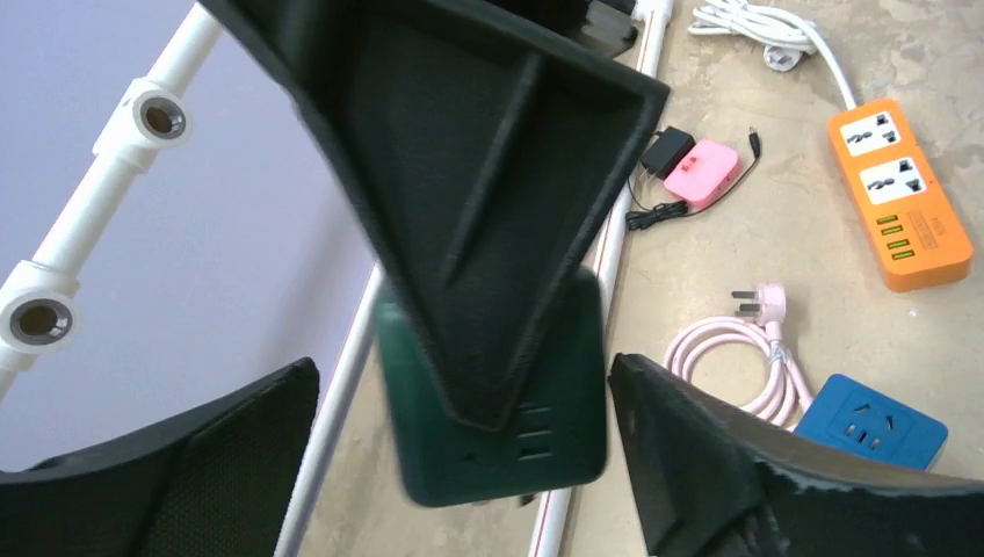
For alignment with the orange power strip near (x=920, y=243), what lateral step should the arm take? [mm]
Right by 308 millimeters.
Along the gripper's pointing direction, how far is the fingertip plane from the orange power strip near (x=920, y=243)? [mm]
173 millimeters.
